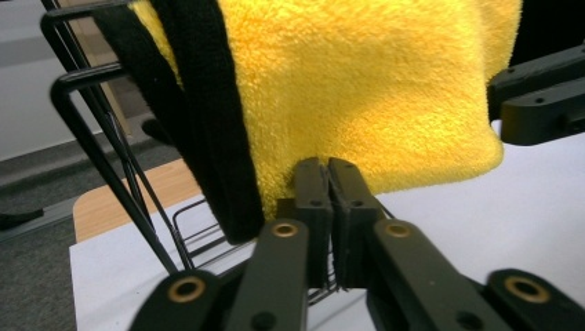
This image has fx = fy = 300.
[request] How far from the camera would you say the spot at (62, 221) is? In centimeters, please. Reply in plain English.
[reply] The spot at (62, 221) is at a depth of 103 cm.
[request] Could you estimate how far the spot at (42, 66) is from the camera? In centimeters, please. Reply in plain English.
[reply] The distance from the camera to the spot at (42, 66) is 103 cm.
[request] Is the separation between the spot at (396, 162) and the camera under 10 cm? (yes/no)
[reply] No
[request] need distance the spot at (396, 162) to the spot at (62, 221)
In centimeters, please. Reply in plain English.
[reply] The spot at (396, 162) and the spot at (62, 221) are 125 cm apart.
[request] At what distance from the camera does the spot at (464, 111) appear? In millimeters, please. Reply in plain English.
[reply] The spot at (464, 111) is at a depth of 131 mm.
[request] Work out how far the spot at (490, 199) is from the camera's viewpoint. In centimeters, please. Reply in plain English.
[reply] The spot at (490, 199) sits 39 cm from the camera.
